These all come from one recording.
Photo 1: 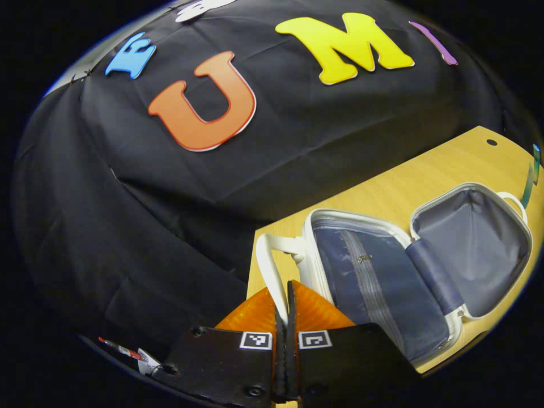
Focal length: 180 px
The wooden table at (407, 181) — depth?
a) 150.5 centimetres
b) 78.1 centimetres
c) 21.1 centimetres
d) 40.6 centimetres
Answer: d) 40.6 centimetres
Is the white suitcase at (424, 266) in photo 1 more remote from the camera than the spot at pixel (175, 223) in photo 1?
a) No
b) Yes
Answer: a) No
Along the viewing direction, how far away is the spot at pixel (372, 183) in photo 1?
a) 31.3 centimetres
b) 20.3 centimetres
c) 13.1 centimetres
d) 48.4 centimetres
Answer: d) 48.4 centimetres
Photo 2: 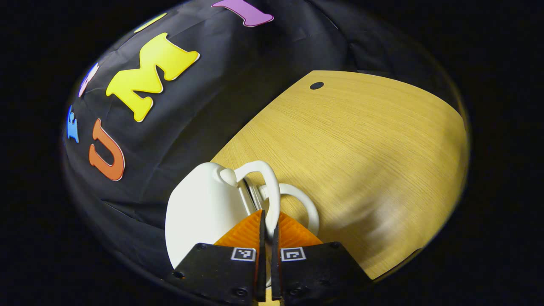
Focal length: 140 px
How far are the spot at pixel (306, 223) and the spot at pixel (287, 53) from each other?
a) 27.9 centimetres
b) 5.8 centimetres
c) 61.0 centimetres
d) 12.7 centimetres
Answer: c) 61.0 centimetres
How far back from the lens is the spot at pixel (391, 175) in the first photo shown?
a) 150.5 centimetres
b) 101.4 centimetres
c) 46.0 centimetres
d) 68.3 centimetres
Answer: c) 46.0 centimetres
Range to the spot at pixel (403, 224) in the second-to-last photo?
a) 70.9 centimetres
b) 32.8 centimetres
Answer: b) 32.8 centimetres
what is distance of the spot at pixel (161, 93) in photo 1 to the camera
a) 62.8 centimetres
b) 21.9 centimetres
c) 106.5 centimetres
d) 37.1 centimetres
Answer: d) 37.1 centimetres
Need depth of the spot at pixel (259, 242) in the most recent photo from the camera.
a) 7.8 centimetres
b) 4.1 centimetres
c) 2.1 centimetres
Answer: a) 7.8 centimetres
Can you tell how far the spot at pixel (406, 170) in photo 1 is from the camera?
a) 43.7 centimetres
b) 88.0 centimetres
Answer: a) 43.7 centimetres
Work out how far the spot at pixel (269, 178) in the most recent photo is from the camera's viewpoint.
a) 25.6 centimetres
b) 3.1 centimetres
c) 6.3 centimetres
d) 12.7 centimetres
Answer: d) 12.7 centimetres
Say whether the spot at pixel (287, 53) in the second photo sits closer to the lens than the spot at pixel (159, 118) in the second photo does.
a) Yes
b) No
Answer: b) No
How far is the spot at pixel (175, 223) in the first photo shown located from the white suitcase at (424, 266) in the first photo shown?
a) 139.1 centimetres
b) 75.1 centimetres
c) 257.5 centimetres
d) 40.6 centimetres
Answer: b) 75.1 centimetres
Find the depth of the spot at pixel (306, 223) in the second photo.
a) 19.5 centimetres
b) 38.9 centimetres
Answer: a) 19.5 centimetres
